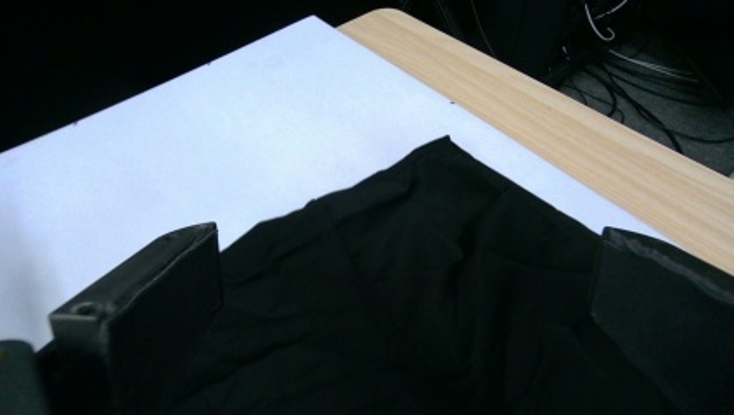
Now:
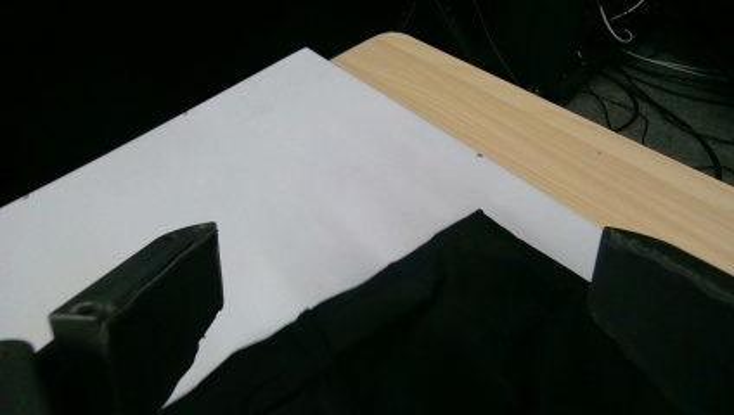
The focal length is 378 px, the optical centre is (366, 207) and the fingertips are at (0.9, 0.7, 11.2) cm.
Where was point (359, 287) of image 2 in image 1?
[353, 185]
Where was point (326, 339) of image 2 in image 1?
[329, 213]
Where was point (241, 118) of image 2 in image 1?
[257, 69]
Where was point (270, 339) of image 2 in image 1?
[286, 215]
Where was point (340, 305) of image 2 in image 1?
[339, 196]
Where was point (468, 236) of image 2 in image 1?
[435, 152]
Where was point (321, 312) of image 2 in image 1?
[324, 200]
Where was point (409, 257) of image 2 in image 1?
[392, 167]
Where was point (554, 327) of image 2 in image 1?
[492, 211]
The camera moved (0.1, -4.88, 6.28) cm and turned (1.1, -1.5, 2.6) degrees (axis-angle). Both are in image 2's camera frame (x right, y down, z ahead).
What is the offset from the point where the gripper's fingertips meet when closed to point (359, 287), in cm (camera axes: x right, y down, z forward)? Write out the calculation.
In image 1: (353, 185)
Lens distortion: small
Without the rotation = (353, 185) rotated by (-1.1, 1.5, -2.6) degrees = (362, 193)
Parallax in y = 193 - 287 = -94 px
Pixels from centre = 193 - 207 = -14 px
Depth = (focal length * move down - pixels from centre * move ahead) / parallax = (378 * (-4.88) - (-14) * 6.28) / (-94) = (-1844.64 - (-87.92)) / (-94) = -1756.72 / (-94) = 18.7 cm
Right of the camera = (x - centre x) * depth / focal length = (359 - 366) * 18.7 / 378 = -0.3 cm
Down from the camera = (y - centre y) * depth / focal length = (287 - 207) * 18.7 / 378 = 4.0 cm
Offset = (right, down, depth) - fingertips = (-0.3, 4.0, 18.7) - (0.9, 0.7, 11.2) = (-1.2, 3.3, 7.5) cm
Is that point where the fingertips would close? no
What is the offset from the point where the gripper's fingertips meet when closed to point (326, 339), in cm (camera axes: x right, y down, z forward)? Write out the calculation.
In image 1: (329, 213)
Lens distortion: small
Without the rotation = (329, 213) rotated by (-1.1, 1.5, -2.6) degrees = (339, 222)
Parallax in y = 222 - 339 = -117 px
Pixels from centre = 222 - 207 = 15 px
Depth = (focal length * move down - pixels from centre * move ahead) / parallax = (378 * (-4.88) - 15 * 6.28) / (-117) = (-1844.64 - 94.2) / (-117) = -1938.84 / (-117) = 16.6 cm
Right of the camera = (x - centre x) * depth / focal length = (326 - 366) * 16.6 / 378 = -1.8 cm
Down from the camera = (y - centre y) * depth / focal length = (339 - 207) * 16.6 / 378 = 5.8 cm
Offset = (right, down, depth) - fingertips = (-1.8, 5.8, 16.6) - (0.9, 0.7, 11.2) = (-2.7, 5.1, 5.4) cm
Is that point where the fingertips would close? no
